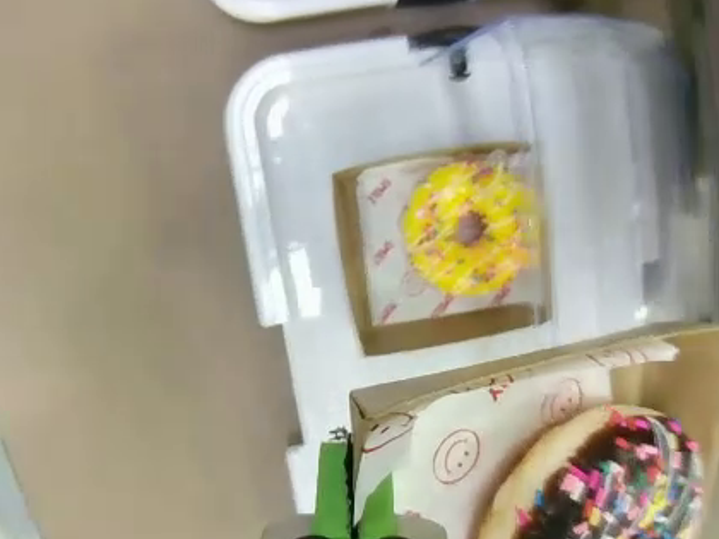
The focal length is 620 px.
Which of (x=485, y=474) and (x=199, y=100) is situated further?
(x=199, y=100)

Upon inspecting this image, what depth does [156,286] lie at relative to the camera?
438 mm

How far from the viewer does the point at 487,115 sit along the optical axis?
1.398 feet

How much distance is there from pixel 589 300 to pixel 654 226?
0.261 feet

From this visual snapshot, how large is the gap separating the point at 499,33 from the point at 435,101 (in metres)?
0.067

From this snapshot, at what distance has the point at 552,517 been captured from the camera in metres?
0.154

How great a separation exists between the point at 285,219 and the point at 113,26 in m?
0.189

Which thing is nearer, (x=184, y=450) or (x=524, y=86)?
(x=524, y=86)

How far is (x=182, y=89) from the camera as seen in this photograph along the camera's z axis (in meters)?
0.412

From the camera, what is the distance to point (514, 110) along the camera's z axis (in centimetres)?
43.0

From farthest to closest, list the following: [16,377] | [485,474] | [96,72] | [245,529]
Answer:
[245,529] > [16,377] > [96,72] > [485,474]

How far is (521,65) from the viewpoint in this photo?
1.384 ft

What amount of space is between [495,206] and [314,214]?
0.125 m

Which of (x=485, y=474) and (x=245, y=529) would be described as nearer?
(x=485, y=474)

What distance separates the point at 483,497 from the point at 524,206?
0.291 m

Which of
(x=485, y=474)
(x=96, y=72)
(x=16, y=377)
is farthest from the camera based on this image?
(x=16, y=377)

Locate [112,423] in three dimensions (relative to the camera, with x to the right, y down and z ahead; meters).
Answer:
(-0.197, 0.121, 0.455)

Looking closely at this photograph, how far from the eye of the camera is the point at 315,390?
456 millimetres

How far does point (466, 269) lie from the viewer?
1.387 ft

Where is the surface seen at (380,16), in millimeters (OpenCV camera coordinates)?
(16, -178, 412)

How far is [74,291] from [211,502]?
0.205 meters

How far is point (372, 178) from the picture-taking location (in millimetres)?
418

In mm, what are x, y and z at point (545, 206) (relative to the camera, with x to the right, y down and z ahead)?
(133, -46, 429)
